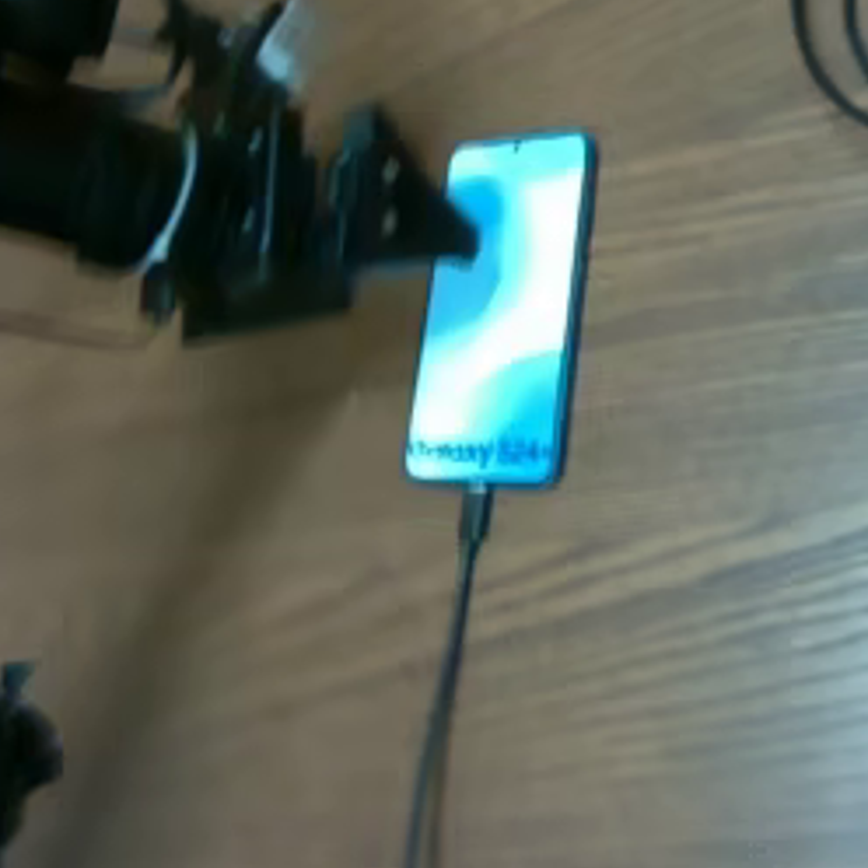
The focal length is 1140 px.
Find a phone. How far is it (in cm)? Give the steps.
Location: (491, 390)
Endpoints: (482, 480), (520, 139)
Span in the image = sqrt((520 - 482)^2 + (480 - 139)^2) = 343 px
Real span: about 15.5 cm
Distance from the camera = focal length * real span / span in the image = 1140 * 15.5 / 343 = 51.5 cm
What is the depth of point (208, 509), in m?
0.548
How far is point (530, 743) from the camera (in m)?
0.439
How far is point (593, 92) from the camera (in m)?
0.520
